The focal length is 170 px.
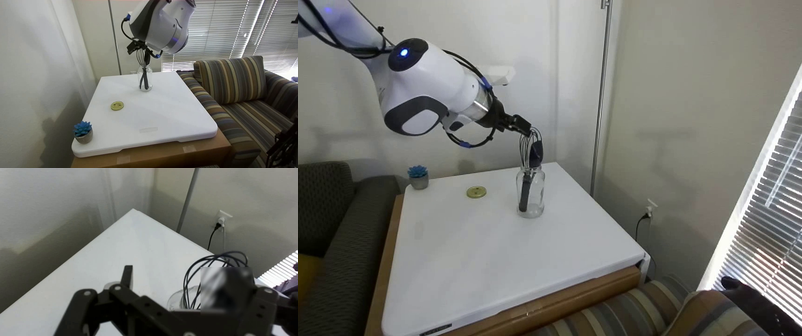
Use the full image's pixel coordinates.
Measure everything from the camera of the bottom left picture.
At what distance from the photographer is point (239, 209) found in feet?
2.536

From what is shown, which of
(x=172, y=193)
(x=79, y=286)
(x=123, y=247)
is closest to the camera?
(x=79, y=286)

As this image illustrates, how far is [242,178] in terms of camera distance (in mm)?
686

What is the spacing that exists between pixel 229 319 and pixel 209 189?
2.715 ft

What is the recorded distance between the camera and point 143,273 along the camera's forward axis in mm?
446

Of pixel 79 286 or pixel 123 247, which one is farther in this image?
pixel 123 247

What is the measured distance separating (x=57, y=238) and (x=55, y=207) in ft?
0.450

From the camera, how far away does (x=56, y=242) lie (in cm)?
67.3

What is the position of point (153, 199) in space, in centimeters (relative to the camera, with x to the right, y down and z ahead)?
(3.0, -34.5, 110.1)

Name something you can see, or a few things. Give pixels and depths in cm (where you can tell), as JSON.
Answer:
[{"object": "whisk", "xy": [185, 284]}, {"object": "white table", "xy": [149, 245], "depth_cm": 50.0}, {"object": "glass jar", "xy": [173, 302]}]

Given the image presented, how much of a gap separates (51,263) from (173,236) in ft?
1.717

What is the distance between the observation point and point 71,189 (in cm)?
59.1

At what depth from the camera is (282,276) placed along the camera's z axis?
85.2cm

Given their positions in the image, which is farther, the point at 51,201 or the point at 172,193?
the point at 172,193

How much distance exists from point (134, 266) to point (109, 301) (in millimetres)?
345

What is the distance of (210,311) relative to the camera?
97 millimetres

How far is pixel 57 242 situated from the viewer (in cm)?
67.4

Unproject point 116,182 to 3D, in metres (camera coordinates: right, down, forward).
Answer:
(-0.142, -0.309, 0.748)
